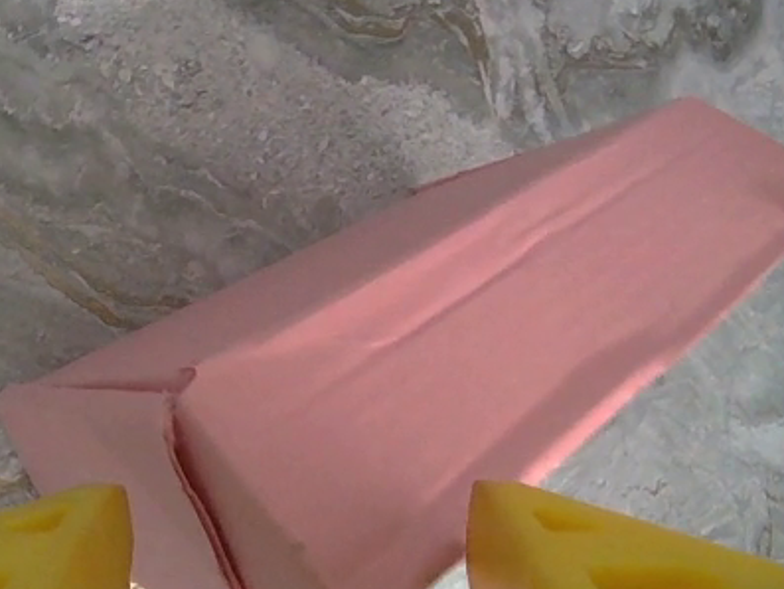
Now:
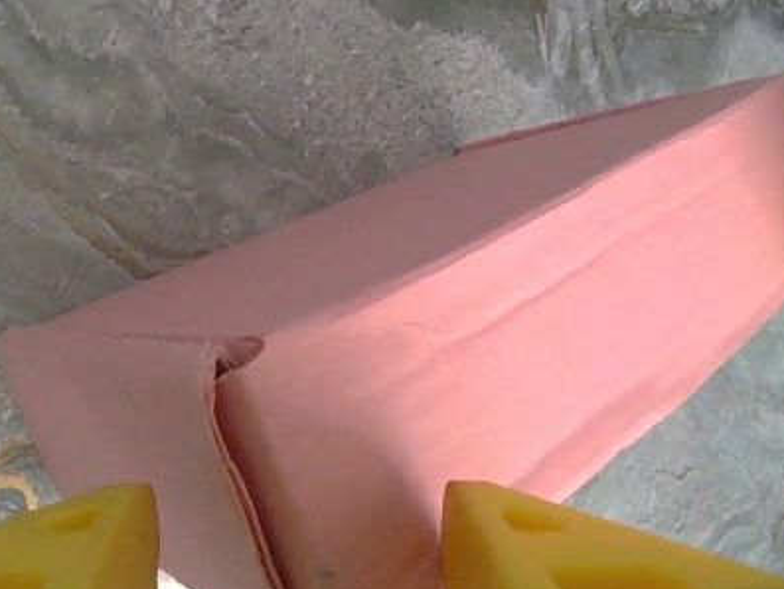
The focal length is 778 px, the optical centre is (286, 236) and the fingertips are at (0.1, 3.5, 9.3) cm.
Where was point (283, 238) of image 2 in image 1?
[246, 283]
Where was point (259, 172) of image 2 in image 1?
[220, 222]
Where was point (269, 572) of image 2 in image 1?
[225, 567]
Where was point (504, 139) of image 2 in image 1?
[454, 177]
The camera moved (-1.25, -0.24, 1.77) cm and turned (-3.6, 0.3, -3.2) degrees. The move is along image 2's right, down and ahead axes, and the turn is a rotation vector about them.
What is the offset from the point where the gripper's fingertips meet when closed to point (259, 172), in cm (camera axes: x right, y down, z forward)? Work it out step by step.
Same point in image 1: (220, 222)
Lens distortion: small
With the camera's turn undone = (220, 222) rotated by (3.6, -0.3, 3.2) degrees = (218, 169)
Shift in x = 218 - 259 = -41 px
Pixels from centre = 218 - 286 = -68 px
Depth = (focal length × move right - pixels from centre × move ahead) / shift = (778 × (-1.25) - (-68) × 1.77) / (-41) = (-972.5 - (-120.36)) / (-41) = -852.14 / (-41) = 20.8 cm
Right of the camera = (x - centre x) × depth / focal length = (259 - 286) × 20.8 / 778 = -0.7 cm
Down from the camera = (y - centre y) × depth / focal length = (172 - 236) × 20.8 / 778 = -1.7 cm
From the fingertips = (right, down, depth) - fingertips = (-0.7, -1.7, 20.8) - (0.1, 3.5, 9.3) = (-0.8, -5.2, 11.5) cm
If I closed now, would that point be between the fingertips? no
